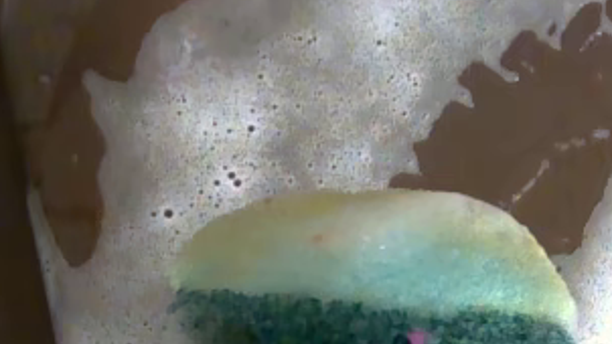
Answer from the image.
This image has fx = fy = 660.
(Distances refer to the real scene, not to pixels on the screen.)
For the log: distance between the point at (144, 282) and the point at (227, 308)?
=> They're about 8.9 centimeters apart.
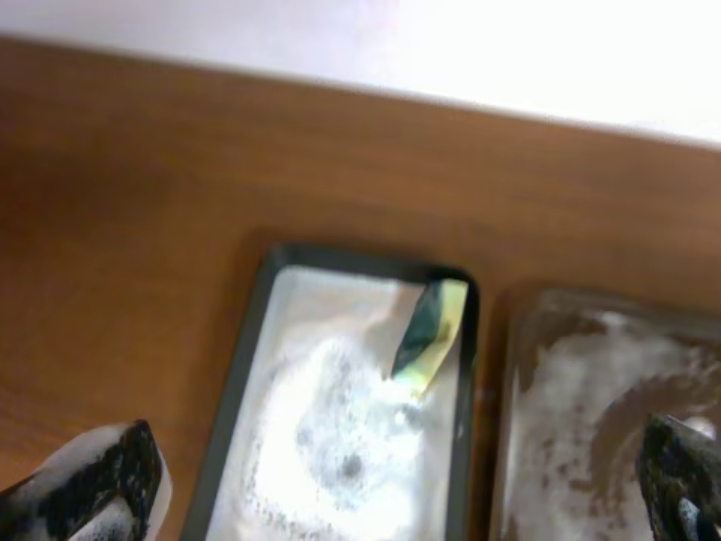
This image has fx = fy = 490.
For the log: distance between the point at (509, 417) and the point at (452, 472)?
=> They're about 6.6 centimeters apart.
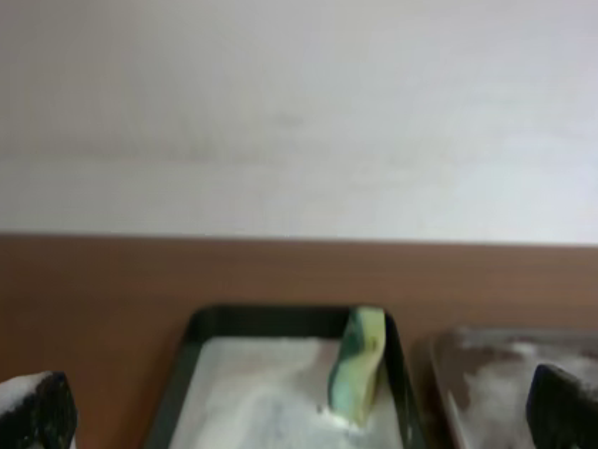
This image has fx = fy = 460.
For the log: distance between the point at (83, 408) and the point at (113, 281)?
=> They're about 20.5 centimeters apart.
